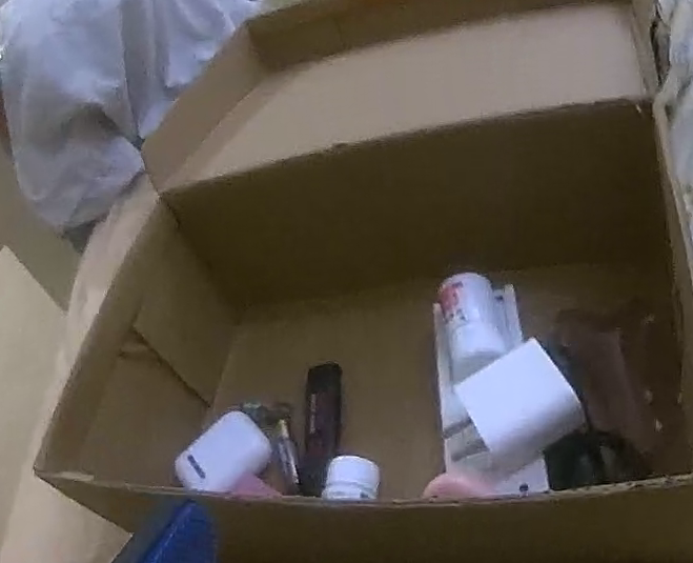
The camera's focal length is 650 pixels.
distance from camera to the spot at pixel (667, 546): 19 cm
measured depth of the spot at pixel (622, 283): 31 cm
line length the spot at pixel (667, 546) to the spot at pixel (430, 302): 20 cm
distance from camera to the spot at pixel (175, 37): 68 cm
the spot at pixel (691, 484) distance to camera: 15 cm
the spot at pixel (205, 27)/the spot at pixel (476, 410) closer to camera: The spot at pixel (476, 410)
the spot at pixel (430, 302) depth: 37 cm
